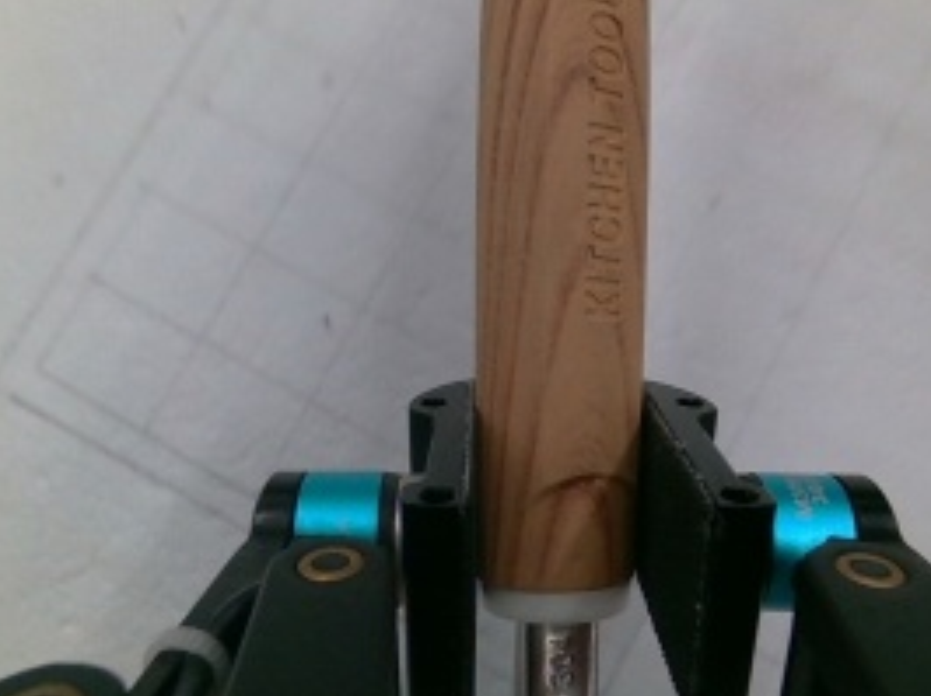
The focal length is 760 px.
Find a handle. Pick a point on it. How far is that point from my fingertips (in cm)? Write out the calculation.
Where the fingertips would meet: pixel (548, 463), depth ~ 11.4 cm
Handle: pixel (561, 124), depth ~ 8.0 cm
Forward = object depth - fingertip depth = 8.0 - 11.4 = -3.4 cm
Right of the fingertips ~ -0.1 cm
Down from the fingertips ~ -3.8 cm
Total distance = sqrt(forward**2 + right**2 + down**2) = sqrt((-3.4)**2 + (-0.1)**2 + (-3.8)**2) = 5.1 cm
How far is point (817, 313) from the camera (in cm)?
14.0
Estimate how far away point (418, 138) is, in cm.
14.3
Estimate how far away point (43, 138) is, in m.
0.143
